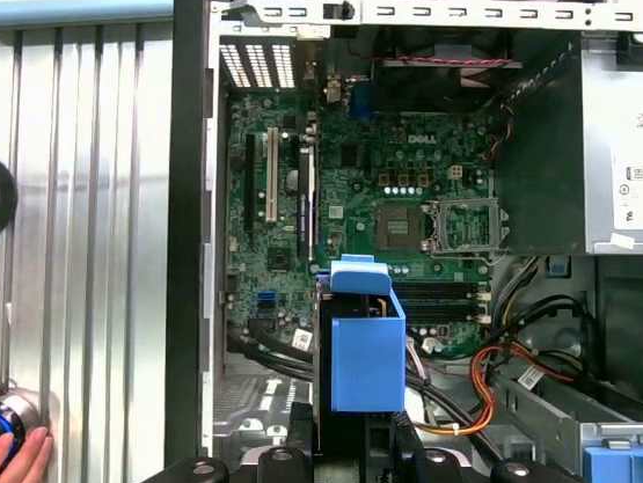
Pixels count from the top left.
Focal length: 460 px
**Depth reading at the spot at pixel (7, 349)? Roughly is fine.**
436 mm

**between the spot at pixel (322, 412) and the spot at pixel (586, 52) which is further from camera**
The spot at pixel (586, 52)

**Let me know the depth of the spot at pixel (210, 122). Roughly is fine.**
277 mm

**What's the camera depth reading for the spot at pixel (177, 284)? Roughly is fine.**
266 mm

